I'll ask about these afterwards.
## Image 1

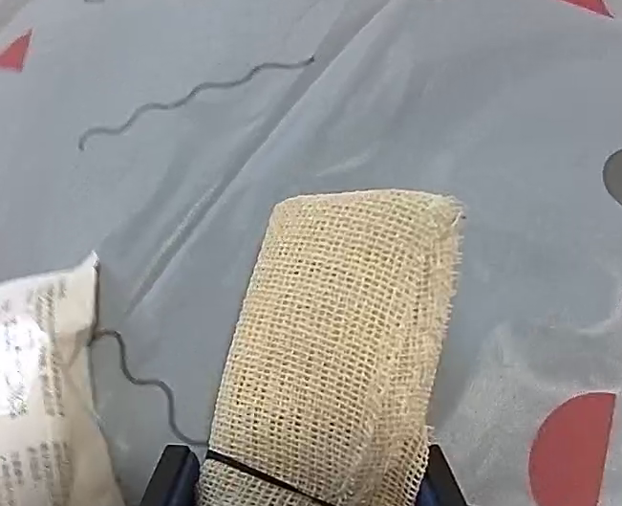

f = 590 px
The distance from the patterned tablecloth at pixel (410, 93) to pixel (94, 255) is 11.4 cm.
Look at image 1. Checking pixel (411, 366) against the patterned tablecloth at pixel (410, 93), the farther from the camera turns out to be the patterned tablecloth at pixel (410, 93).
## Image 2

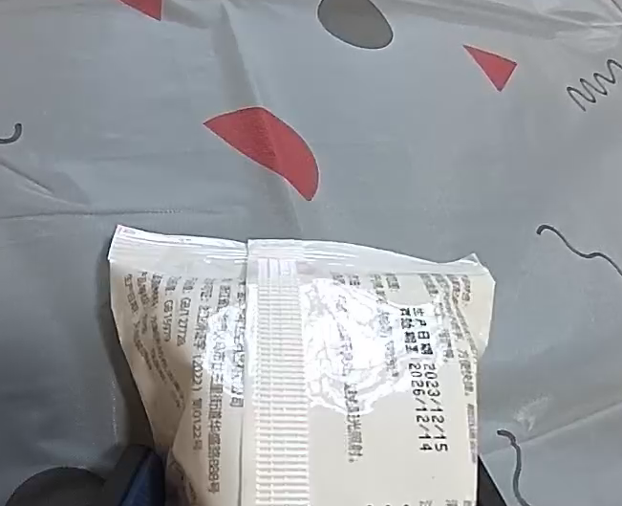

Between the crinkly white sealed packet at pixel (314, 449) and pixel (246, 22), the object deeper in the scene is pixel (246, 22).
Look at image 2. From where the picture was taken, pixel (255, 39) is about 19.2 cm away.
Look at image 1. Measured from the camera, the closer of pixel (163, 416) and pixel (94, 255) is pixel (163, 416).
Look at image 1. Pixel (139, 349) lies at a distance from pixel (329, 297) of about 7.5 cm.
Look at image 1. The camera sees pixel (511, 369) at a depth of 14.0 cm.
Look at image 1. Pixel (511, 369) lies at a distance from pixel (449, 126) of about 7.9 cm.
